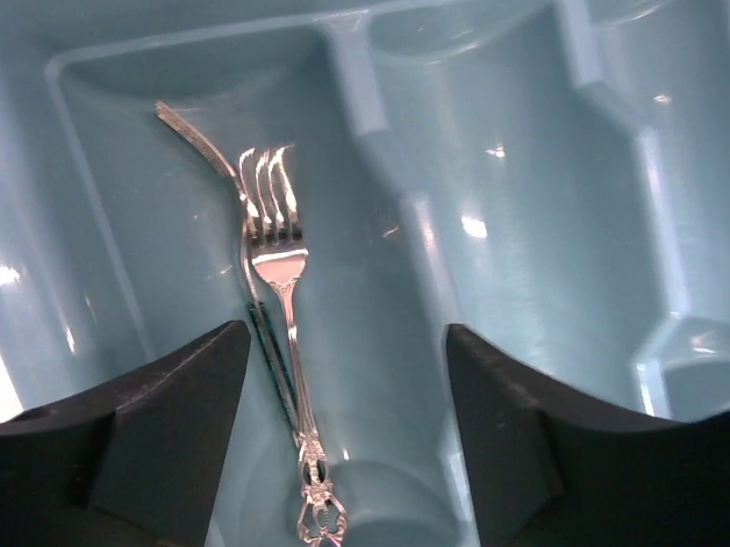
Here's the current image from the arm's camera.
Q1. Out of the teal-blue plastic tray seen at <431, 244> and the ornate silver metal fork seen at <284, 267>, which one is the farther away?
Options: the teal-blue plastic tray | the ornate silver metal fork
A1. the ornate silver metal fork

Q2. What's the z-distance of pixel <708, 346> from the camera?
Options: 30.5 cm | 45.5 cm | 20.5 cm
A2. 30.5 cm

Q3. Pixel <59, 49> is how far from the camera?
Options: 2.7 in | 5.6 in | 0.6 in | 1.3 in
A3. 5.6 in

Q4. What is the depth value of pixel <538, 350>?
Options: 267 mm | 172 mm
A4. 267 mm

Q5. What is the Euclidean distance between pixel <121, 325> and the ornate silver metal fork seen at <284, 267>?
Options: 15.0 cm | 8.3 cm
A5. 8.3 cm

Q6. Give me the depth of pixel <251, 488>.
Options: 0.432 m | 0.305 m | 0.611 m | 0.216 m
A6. 0.216 m

